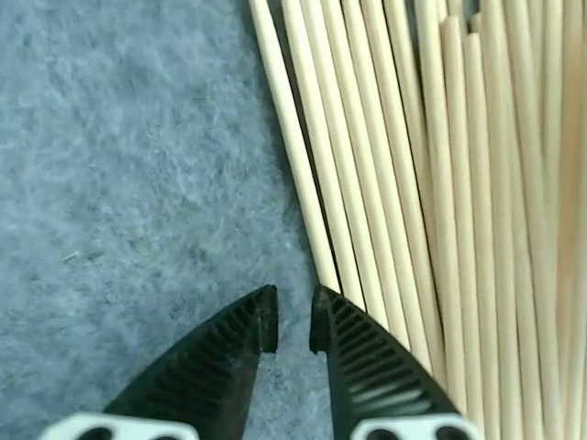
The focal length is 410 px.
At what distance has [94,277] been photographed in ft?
0.414

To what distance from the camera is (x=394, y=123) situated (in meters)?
0.126

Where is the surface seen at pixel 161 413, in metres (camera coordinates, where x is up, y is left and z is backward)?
(-0.037, 0.027, -0.078)

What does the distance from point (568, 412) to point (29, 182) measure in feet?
0.626

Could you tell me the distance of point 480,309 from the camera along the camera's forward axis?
13.5 cm

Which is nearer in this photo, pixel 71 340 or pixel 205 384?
pixel 205 384

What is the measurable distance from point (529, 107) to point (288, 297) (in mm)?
94

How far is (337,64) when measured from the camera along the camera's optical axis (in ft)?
0.400

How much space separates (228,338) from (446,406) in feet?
0.167

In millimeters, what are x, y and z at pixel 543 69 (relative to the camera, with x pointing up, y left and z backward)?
(46, -72, -125)

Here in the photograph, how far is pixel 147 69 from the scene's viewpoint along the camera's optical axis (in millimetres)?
118

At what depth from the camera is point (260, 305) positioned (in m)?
0.114

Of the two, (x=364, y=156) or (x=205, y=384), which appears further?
(x=364, y=156)

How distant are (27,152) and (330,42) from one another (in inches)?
3.66

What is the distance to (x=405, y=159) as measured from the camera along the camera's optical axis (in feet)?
0.419

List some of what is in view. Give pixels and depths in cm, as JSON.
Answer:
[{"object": "outermost chopsticks", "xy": [316, 183], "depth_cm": 13.0}]

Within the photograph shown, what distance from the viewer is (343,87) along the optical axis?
0.405ft
